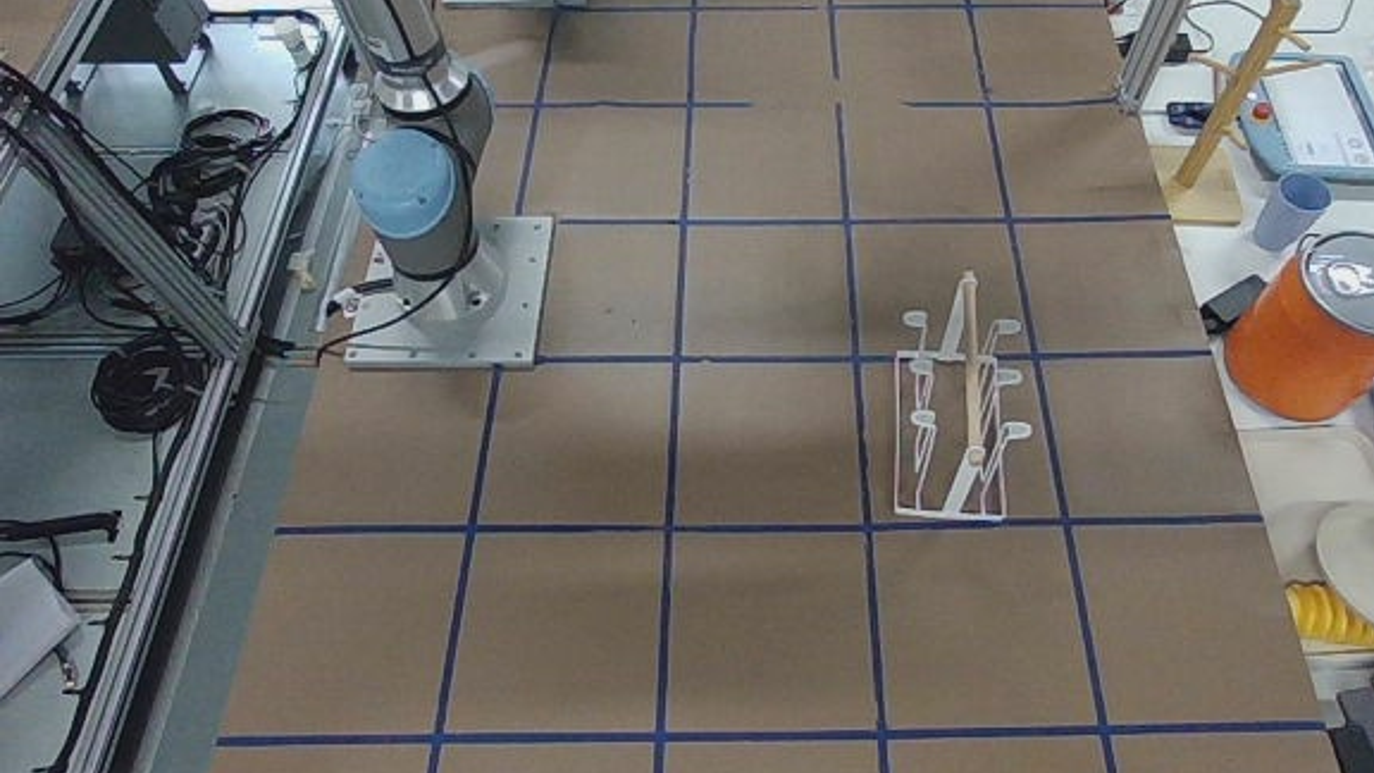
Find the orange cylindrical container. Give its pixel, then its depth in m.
(1346, 306), 1.057 m
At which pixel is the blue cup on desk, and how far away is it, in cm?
(1296, 203), 130.1 cm
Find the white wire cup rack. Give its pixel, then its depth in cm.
(948, 428), 111.9 cm
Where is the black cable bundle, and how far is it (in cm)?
(149, 385), 197.4 cm
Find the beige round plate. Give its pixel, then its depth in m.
(1358, 554), 1.086 m
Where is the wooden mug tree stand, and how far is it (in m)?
(1234, 87), 1.254 m
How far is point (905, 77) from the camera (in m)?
1.445
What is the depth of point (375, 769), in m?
0.929
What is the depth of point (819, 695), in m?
0.963
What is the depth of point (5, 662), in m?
1.589
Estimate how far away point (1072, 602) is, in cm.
101.1
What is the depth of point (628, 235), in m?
1.287
